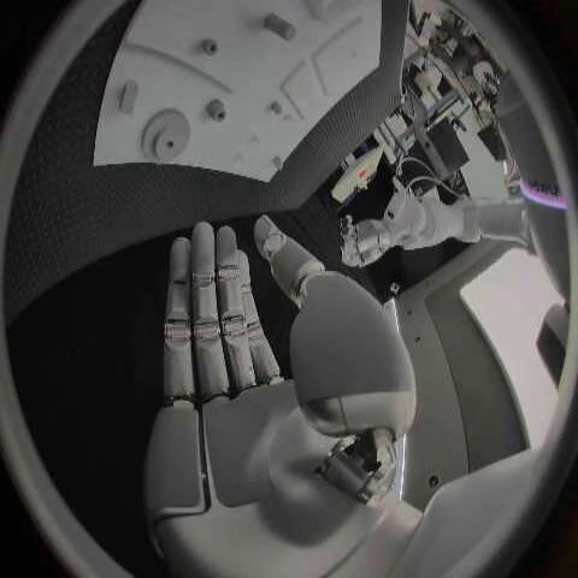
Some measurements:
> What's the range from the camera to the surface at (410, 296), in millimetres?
roughly 2084 mm
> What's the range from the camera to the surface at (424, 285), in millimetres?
roughly 1918 mm
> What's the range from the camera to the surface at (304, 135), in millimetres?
roughly 316 mm
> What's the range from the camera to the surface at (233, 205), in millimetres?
roughly 385 mm
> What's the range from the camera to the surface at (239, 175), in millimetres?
roughly 304 mm
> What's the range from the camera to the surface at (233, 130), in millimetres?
roughly 198 mm
